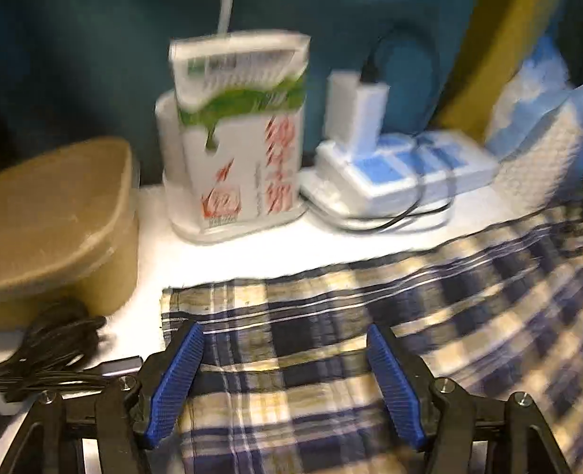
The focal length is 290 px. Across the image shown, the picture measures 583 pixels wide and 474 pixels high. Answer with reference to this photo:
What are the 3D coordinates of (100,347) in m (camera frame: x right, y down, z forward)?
(-0.103, 0.059, 0.125)

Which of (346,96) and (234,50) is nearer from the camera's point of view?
(234,50)

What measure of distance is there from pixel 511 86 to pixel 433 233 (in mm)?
183

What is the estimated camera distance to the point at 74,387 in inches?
4.07

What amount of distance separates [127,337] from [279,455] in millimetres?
98

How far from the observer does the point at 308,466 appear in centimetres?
9.0

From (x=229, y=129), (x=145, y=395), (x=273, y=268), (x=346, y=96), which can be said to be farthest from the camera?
(x=346, y=96)

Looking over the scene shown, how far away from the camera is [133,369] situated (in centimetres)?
11.5

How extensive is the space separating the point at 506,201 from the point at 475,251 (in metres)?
0.140

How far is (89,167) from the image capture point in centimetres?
14.5

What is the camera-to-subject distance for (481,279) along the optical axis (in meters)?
0.155

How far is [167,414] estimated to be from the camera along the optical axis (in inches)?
2.76

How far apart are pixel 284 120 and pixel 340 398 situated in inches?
5.53

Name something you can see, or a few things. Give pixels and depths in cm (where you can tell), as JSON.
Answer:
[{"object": "milk carton", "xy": [239, 137], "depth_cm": 14.8}, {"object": "coiled black cable", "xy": [18, 378]}, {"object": "charger", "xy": [357, 116], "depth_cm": 20.4}, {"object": "brown lidded container", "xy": [36, 232]}]

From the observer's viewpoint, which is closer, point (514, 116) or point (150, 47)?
point (150, 47)

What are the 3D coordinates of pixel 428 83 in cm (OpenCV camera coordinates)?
(11.7, -13.2, 20.5)

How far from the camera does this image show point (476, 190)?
253 millimetres

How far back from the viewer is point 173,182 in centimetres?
20.1
